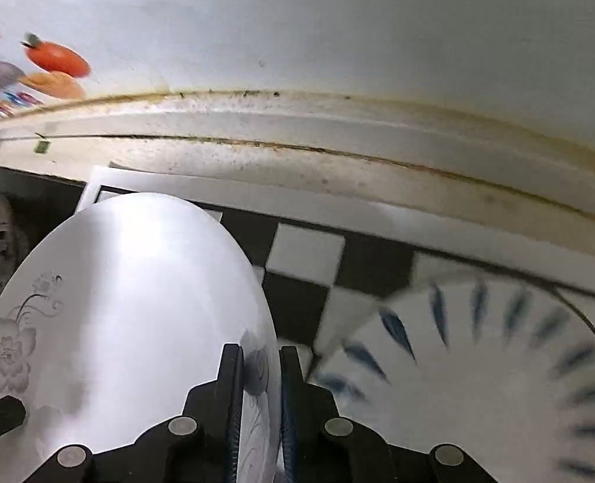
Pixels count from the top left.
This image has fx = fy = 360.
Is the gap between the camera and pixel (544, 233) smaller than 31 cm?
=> yes
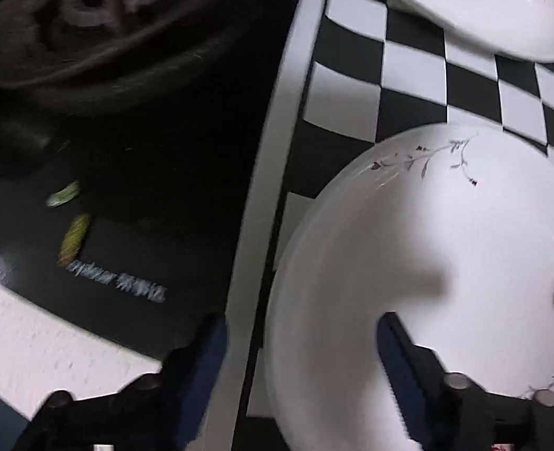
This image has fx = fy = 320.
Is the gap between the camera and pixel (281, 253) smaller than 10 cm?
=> no
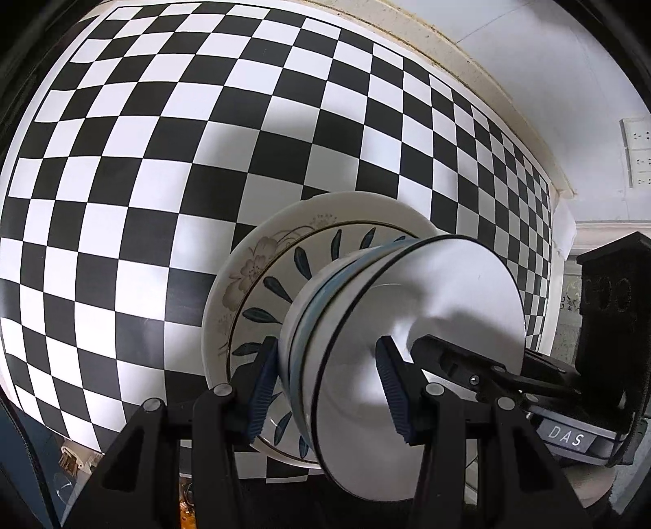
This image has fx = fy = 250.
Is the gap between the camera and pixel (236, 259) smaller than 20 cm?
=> yes
